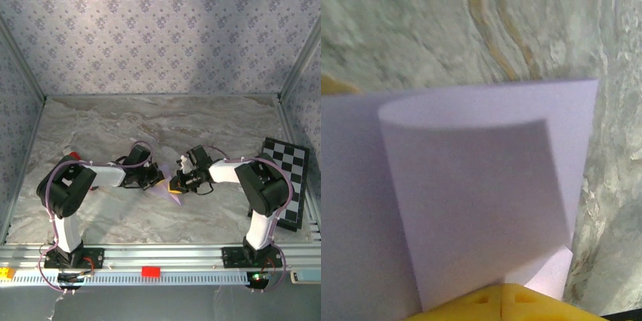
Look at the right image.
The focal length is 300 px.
### What is the distance that the fingertips are from the paper at 474,201?
0.037 metres

